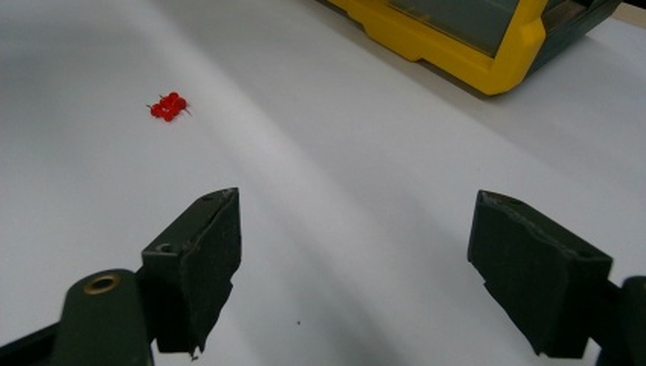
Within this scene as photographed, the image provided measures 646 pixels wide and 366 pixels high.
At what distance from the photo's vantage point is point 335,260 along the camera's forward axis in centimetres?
16.4

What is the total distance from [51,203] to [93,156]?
0.038m

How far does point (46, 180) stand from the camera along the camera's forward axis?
0.670 feet

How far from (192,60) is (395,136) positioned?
183 mm

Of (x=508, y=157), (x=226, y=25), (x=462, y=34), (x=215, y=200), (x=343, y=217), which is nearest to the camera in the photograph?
(x=215, y=200)

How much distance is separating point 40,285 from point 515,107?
0.299 m

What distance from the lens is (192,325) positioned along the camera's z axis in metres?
0.064

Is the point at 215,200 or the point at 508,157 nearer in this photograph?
the point at 215,200

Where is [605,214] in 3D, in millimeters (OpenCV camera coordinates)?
(152, 17, 176)

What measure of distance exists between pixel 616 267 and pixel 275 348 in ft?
0.544

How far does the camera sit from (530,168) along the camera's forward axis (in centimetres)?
19.5

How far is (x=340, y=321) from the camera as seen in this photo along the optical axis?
0.147m

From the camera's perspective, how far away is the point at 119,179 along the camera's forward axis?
0.663ft

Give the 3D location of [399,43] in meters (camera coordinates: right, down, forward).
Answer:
(0.061, -0.109, 0.259)

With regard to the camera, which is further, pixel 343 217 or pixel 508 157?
pixel 508 157

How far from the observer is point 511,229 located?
81 millimetres

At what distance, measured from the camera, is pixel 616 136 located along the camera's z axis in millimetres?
210

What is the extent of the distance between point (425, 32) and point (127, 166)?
22.6cm

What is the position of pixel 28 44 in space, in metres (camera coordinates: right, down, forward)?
(-0.271, -0.127, 0.303)

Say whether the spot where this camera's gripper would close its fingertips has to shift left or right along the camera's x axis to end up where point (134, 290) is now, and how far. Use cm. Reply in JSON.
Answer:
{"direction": "left", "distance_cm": 4.2}

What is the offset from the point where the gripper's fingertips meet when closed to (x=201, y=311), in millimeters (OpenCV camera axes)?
(-33, 20, -45)

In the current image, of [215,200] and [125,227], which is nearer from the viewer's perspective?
[215,200]

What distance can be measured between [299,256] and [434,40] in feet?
0.600

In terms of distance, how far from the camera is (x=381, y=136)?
0.698 feet

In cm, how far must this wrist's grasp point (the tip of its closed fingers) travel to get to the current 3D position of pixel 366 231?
6.5

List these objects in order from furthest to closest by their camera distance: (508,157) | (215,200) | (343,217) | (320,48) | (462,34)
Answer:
(320,48) > (462,34) > (508,157) > (343,217) > (215,200)

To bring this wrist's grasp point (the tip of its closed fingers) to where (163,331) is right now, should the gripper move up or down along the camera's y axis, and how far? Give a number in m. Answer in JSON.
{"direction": "down", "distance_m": 0.023}
